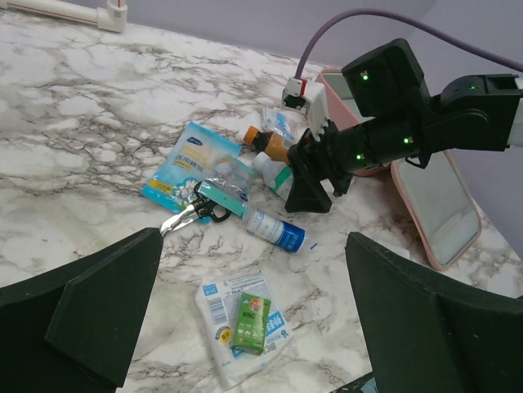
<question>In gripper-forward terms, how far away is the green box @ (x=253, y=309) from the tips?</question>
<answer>The green box @ (x=253, y=309) is 5.3cm ahead.</answer>
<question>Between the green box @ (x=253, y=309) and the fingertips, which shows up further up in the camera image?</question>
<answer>The fingertips are further up in the camera image.</answer>
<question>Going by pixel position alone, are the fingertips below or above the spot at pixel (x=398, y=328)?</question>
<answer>The fingertips appear above the spot at pixel (x=398, y=328) in the photo.</answer>
